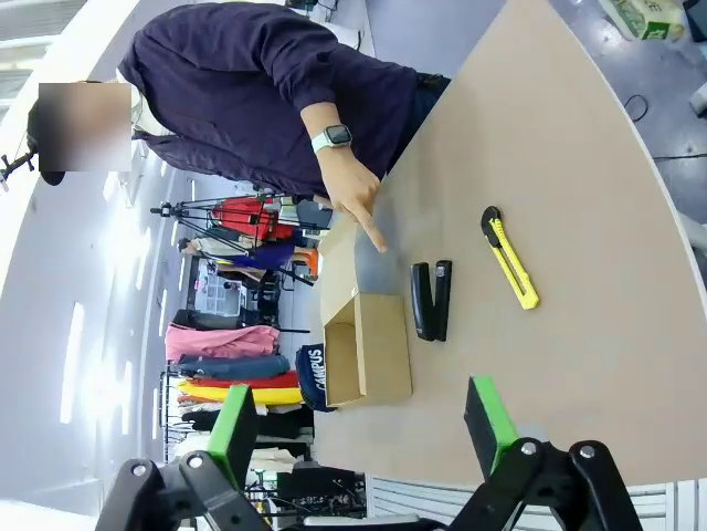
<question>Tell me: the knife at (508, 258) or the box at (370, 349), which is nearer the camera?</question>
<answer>The knife.</answer>
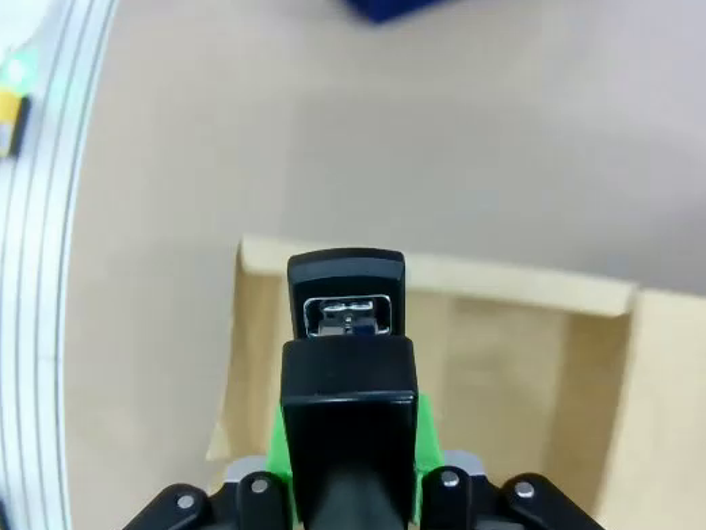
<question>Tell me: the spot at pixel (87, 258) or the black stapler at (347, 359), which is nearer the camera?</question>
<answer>The black stapler at (347, 359).</answer>
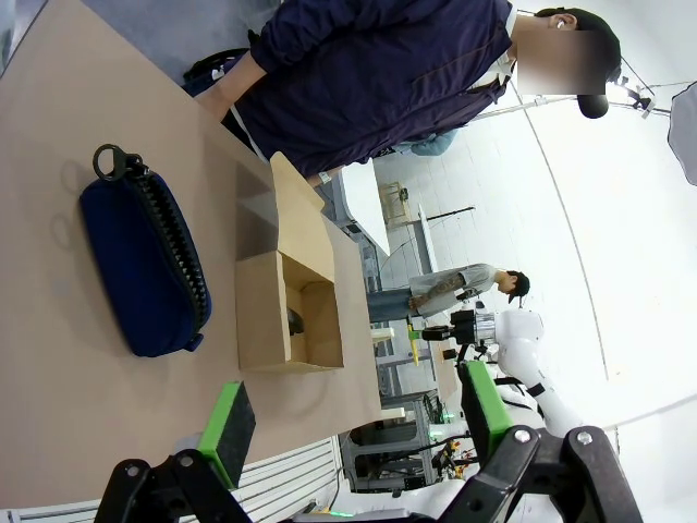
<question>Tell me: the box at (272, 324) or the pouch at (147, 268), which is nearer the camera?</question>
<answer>The pouch.</answer>
